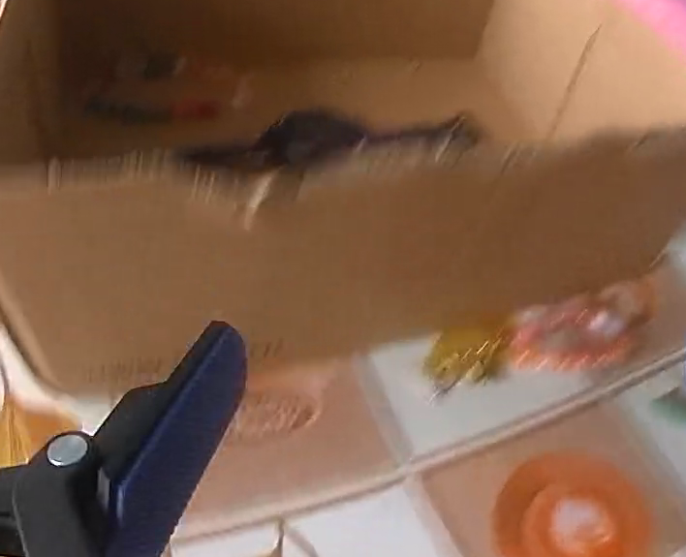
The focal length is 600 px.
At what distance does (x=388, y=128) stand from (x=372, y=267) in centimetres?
17.4

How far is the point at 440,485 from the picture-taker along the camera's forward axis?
22.1cm

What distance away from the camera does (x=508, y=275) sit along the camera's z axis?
0.242m

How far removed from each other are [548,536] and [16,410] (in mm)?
213

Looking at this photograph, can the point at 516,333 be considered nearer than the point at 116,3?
Yes

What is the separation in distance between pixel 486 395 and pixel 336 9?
254 mm

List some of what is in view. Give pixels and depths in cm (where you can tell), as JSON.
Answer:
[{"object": "open cardboard box", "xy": [311, 250], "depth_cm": 18.3}, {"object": "blurred bead bracelet", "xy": [146, 95]}, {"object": "dark watch", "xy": [311, 139], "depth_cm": 31.0}, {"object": "table", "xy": [563, 521], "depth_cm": 21.3}]

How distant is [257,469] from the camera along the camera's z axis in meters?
0.217

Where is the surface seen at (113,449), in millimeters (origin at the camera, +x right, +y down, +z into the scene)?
(-34, 26, 81)

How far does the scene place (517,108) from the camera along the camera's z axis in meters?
0.380

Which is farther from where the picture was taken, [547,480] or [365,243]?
[547,480]

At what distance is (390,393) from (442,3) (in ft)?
0.883

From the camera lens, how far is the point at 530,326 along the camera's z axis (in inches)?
10.78

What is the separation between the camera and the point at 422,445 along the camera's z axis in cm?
23.1

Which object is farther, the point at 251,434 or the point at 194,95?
the point at 194,95

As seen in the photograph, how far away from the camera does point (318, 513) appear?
20.9 centimetres

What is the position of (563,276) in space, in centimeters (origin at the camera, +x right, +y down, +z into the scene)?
(10.1, 0.1, 26.1)

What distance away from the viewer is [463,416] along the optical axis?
24.2 cm
